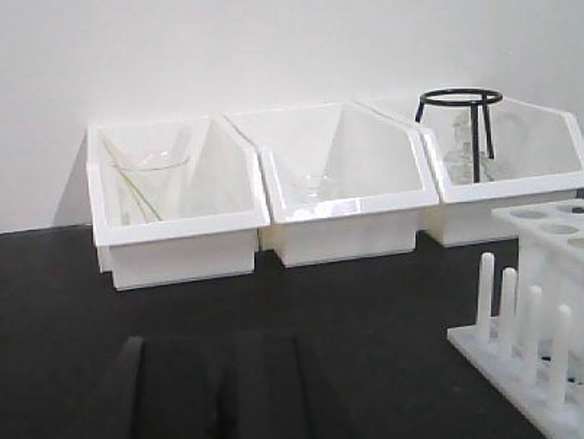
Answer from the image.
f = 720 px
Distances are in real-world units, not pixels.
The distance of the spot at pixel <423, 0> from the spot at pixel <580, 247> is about 47.6 centimetres.
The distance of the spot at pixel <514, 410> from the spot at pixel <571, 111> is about 60.0 centimetres.
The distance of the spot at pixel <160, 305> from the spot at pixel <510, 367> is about 28.3 centimetres.
